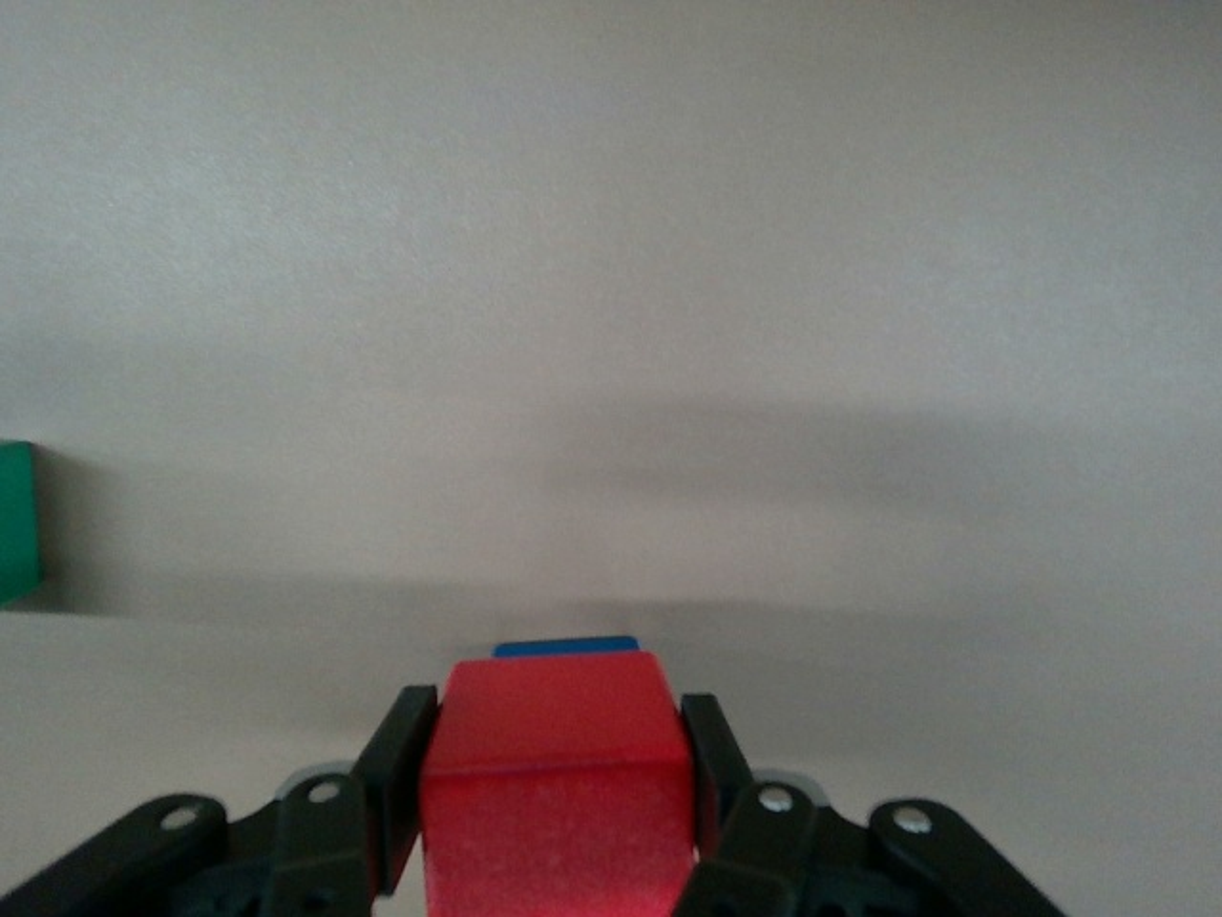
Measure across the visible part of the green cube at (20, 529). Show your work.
True size ≈ 4.8 cm
Endpoints: (20, 442), (20, 595)
Size in pixels = 595 - 442 = 153 px
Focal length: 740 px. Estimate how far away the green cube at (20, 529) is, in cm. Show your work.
Depth = focal length * true size / size in pixels = 740 * 4.8 / 153 = 23.2 cm
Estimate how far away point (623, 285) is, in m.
0.23
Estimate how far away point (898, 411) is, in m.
0.25
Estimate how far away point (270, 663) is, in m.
0.25
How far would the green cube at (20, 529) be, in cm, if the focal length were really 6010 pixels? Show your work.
Depth = focal length * true size / size in pixels = 6010 * 4.8 / 153 = 188.5 cm
